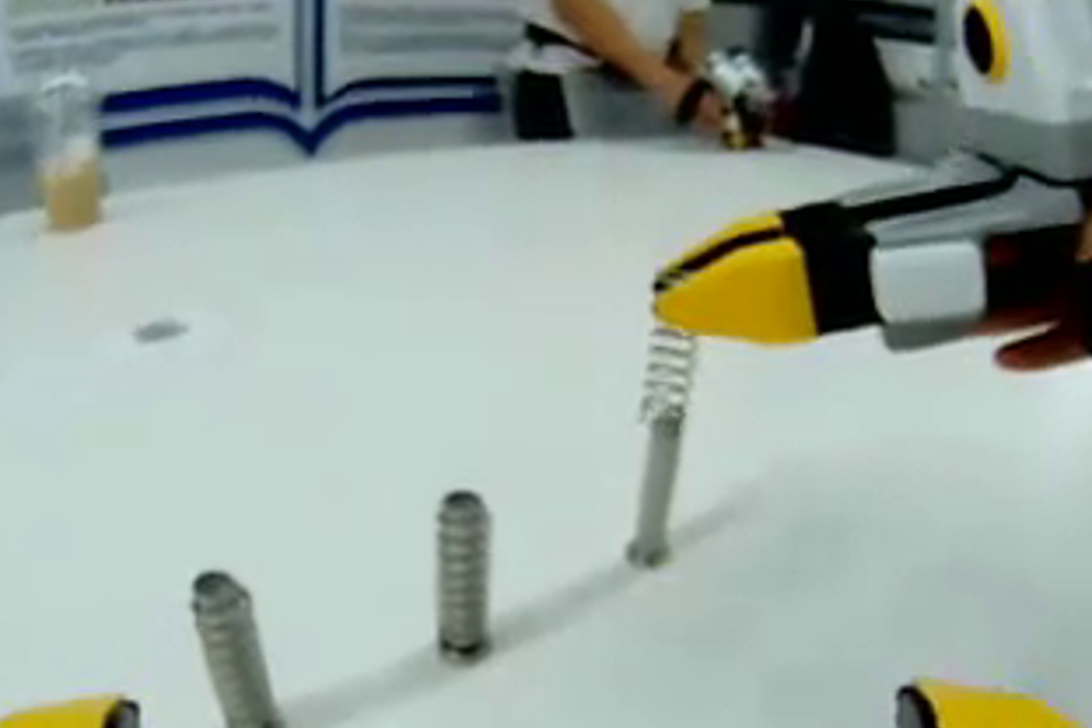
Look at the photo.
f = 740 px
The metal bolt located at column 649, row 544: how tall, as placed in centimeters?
5.6

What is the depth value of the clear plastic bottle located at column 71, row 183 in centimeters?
70.0

